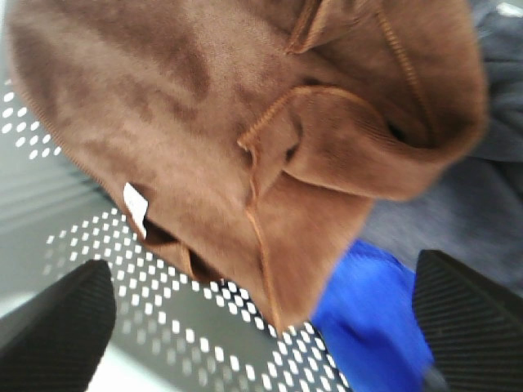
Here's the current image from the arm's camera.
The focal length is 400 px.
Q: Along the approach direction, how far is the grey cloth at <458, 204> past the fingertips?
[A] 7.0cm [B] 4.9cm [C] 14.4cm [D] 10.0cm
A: D
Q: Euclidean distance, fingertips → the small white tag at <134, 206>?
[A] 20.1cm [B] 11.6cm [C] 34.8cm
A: A
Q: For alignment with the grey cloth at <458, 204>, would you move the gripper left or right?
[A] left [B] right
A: B
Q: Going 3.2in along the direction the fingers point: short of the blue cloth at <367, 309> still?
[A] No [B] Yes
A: B
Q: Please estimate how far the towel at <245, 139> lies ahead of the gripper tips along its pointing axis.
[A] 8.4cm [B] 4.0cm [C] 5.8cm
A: A
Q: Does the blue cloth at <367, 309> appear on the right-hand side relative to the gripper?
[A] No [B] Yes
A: B
